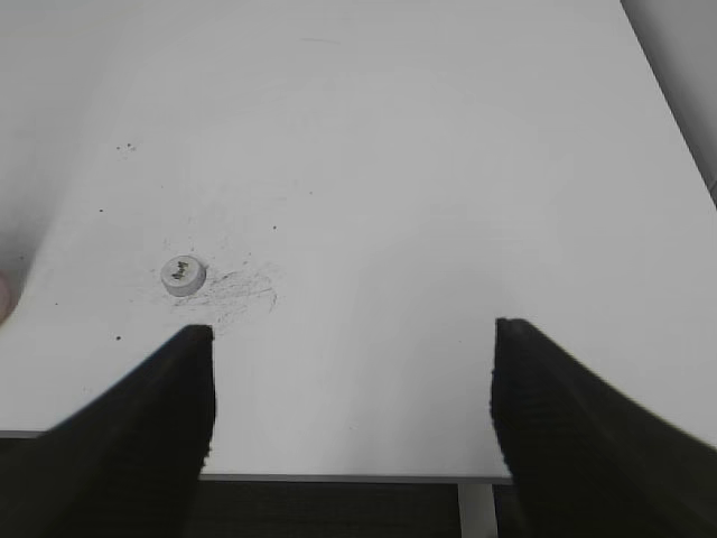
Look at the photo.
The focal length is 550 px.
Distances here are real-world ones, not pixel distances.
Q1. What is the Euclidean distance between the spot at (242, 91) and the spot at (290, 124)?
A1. About 7.1 centimeters

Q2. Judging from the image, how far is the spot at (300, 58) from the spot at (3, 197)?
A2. About 29.9 centimeters

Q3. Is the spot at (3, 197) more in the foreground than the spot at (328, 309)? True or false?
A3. False

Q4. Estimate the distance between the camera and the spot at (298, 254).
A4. About 42.4 centimeters

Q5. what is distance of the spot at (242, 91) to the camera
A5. About 53.9 centimeters

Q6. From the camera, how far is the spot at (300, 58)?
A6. About 56.4 centimeters

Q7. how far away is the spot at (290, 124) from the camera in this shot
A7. About 50.8 centimeters

